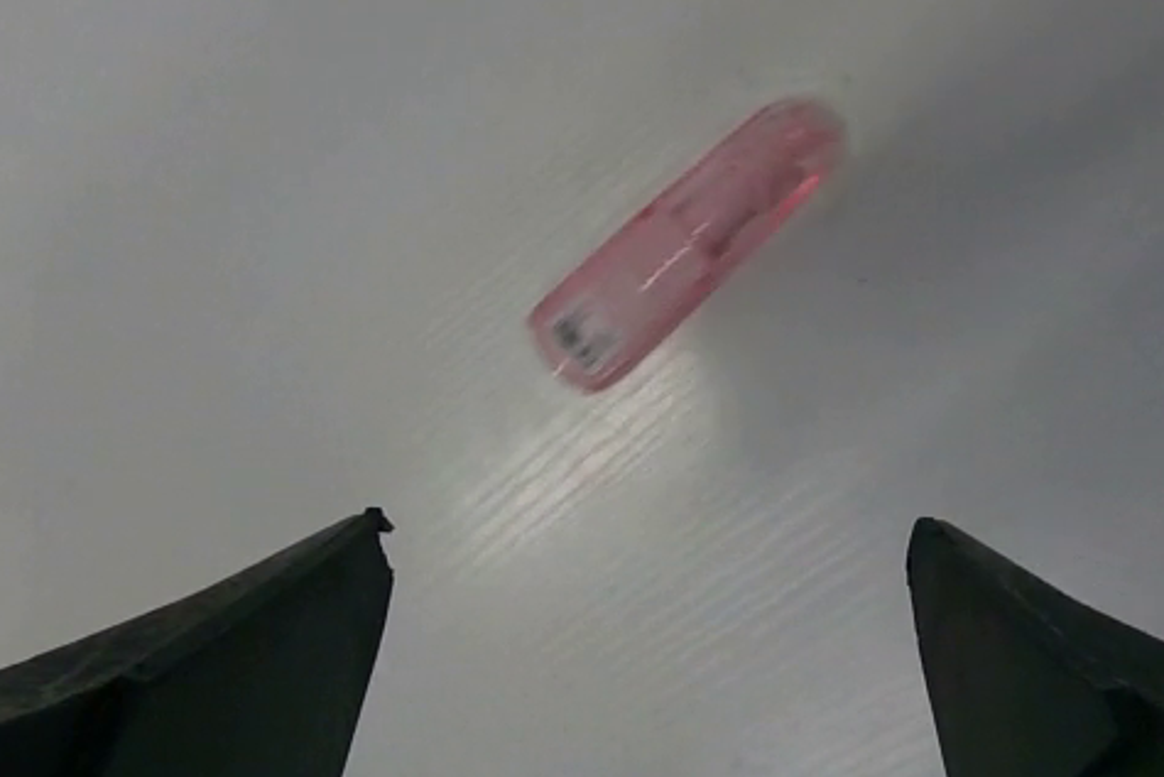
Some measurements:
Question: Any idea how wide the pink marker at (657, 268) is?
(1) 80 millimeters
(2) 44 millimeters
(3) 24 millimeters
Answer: (3) 24 millimeters

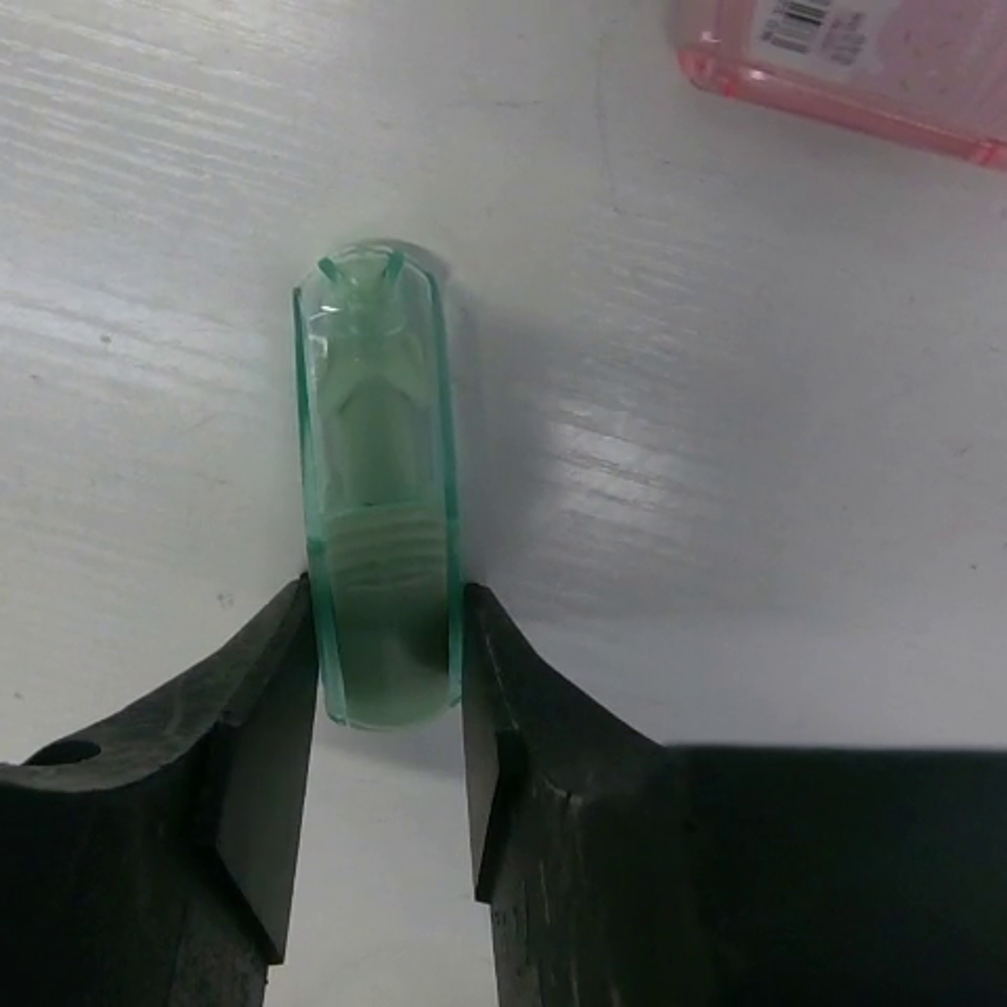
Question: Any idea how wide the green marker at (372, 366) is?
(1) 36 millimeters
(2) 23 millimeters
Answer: (2) 23 millimeters

